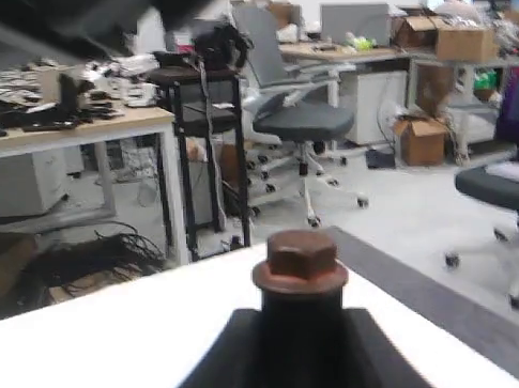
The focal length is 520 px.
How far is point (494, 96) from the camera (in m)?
3.551
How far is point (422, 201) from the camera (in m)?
2.858
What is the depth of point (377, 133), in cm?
368.6
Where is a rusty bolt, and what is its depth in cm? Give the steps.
Pixel: (301, 266)
Edge pixels: (260, 262), (338, 262)
Size in the image = 338 - 260 = 78 px
Actual size ≈ 1.7 cm
Depth = focal length × actual size / size in the image = 520 × 1.7 / 78 = 11.3 cm
